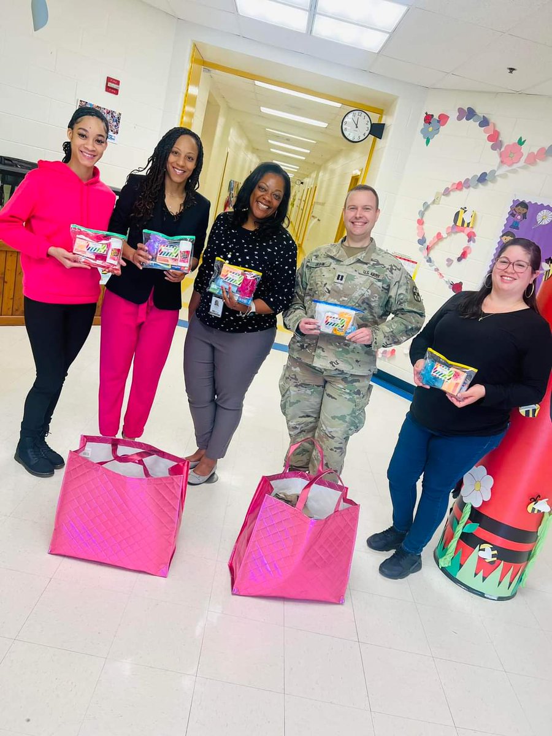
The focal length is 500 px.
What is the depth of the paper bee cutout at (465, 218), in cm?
476.2
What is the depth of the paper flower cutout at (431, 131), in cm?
501.2
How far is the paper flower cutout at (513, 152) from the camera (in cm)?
443.4
